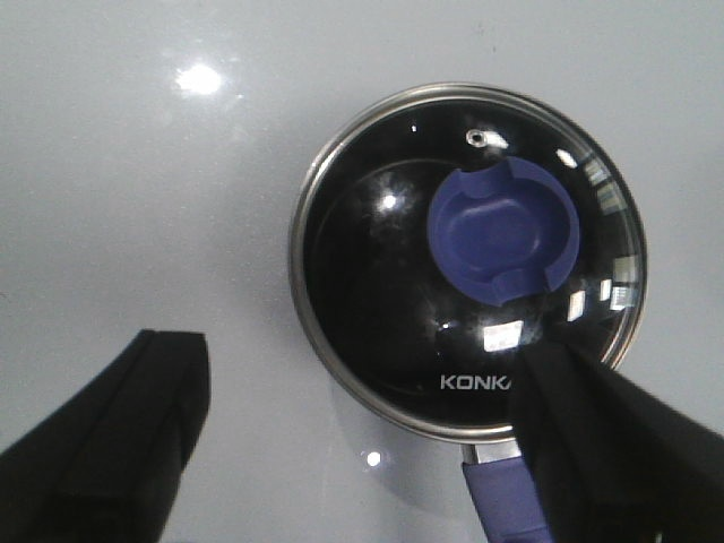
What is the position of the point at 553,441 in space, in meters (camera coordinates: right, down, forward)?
(0.030, 0.030, 0.087)

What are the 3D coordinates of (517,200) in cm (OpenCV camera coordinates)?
(6.4, -1.9, 23.0)

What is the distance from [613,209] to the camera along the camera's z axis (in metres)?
0.275

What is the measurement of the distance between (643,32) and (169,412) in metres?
0.436

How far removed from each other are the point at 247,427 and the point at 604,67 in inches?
13.42

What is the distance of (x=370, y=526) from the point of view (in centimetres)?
32.3

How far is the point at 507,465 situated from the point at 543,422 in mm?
186

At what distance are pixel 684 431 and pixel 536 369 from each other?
0.026 meters

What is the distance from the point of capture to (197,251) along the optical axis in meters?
0.343

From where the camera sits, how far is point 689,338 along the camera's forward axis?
0.363 metres

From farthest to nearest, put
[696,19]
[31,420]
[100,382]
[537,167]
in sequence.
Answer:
[696,19]
[31,420]
[537,167]
[100,382]

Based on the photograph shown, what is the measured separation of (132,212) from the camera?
0.344 meters

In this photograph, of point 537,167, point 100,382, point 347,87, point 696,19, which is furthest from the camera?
point 696,19

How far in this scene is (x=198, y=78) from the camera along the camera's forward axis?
1.196 feet

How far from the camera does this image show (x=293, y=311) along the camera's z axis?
1.123 ft

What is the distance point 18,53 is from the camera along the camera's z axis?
35.5 cm

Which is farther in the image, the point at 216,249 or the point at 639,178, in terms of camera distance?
the point at 639,178

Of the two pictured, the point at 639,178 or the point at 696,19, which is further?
the point at 696,19

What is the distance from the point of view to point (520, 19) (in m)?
0.397

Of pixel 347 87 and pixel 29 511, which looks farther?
pixel 347 87

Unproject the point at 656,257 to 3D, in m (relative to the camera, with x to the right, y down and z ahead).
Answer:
(0.195, 0.007, 0.372)

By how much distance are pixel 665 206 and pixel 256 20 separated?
11.99 inches

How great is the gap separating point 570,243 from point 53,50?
336mm
